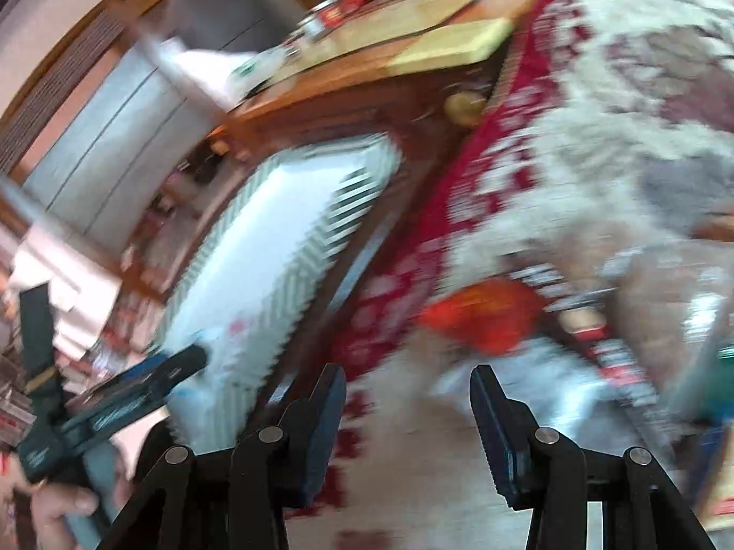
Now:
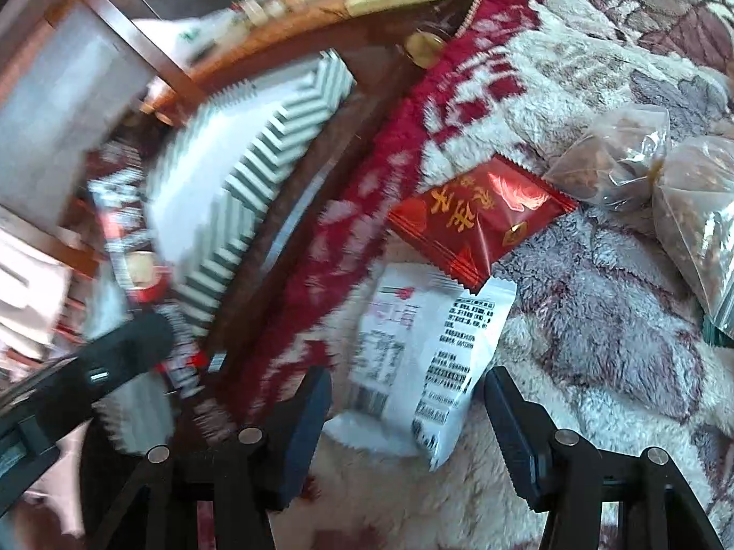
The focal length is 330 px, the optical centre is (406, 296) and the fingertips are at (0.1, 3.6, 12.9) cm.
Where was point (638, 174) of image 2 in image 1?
[613, 285]
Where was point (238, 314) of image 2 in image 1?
[299, 360]
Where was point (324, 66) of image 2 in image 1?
[373, 144]
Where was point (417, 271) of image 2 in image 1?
[441, 351]
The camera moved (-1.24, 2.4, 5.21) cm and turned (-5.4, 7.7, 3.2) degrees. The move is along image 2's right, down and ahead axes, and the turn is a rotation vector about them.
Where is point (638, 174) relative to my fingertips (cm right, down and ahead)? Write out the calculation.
In image 1: (613, 285)
Lens distortion: too large to triangulate
Depth by eye ≈ 10.8 cm
Right of the camera ≈ 9.9 cm
Down from the camera ≈ -5.2 cm
Offset = (right, down, depth) - fingertips = (9.9, -5.2, 10.8) - (0.1, 3.6, 12.9) = (9.8, -8.8, -2.1) cm
Would the fingertips close on that exact spot? no
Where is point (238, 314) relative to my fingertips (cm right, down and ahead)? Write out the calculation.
In image 1: (299, 360)
Lens distortion: too large to triangulate
Depth by eye ≈ 18.5 cm
Right of the camera ≈ -10.4 cm
Down from the camera ≈ 1.2 cm
Offset = (right, down, depth) - fingertips = (-10.4, 1.2, 18.5) - (0.1, 3.6, 12.9) = (-10.5, -2.4, 5.6) cm
Would the fingertips close on that exact spot? no
